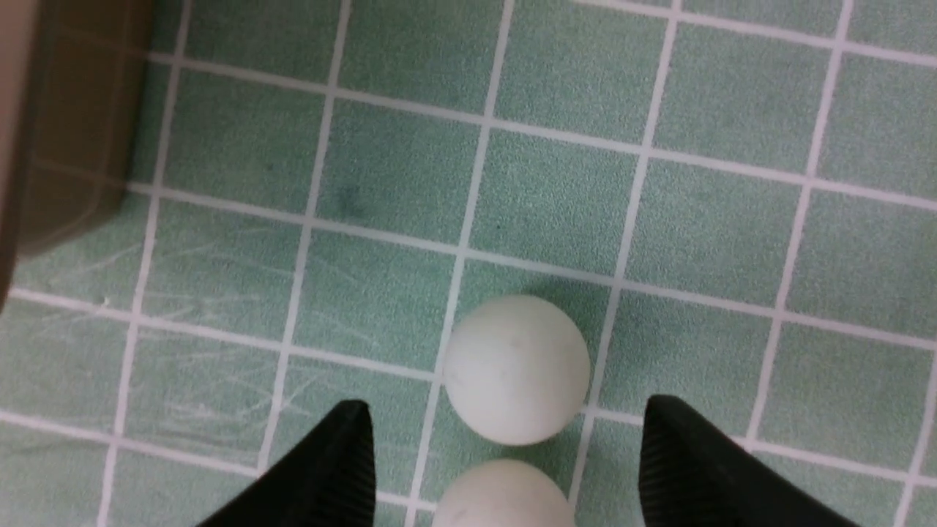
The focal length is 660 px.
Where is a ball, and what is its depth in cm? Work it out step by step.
Position in the image: (515, 367)
Edge pixels: (465, 318), (569, 422)
Size in the image = √((569 - 465)² + (422 - 318)²) = 147 px
Actual size ≈ 3.9 cm
Distance from the camera = focal length × actual size / size in the image = 660 × 3.9 / 147 = 17.5 cm
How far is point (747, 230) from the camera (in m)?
0.197
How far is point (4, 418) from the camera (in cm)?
21.2
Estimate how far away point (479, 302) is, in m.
0.202
